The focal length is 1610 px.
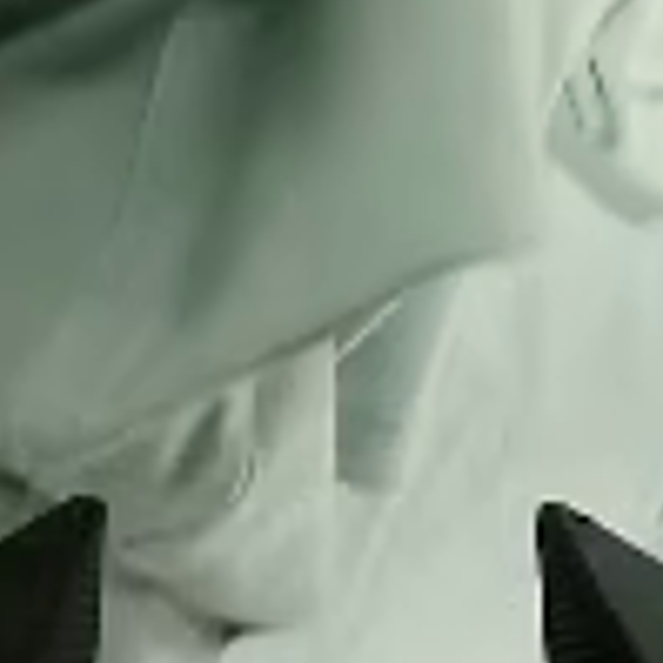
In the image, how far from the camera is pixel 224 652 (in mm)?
354

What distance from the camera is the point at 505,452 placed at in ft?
1.49

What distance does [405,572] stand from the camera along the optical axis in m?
0.42

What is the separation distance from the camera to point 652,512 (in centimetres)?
59.0

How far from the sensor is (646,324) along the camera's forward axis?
0.51 m

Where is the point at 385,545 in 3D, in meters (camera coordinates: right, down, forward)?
(0.014, 0.054, 0.407)

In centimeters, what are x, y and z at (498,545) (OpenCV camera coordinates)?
(4.9, 6.3, 47.3)

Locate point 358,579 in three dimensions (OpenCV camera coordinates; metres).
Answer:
(0.007, 0.062, 0.401)

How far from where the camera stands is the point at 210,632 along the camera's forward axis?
1.135 ft

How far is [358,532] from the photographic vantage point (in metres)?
0.39

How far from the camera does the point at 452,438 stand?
1.375ft

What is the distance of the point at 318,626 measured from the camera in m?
0.39

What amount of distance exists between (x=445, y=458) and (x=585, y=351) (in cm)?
7.9
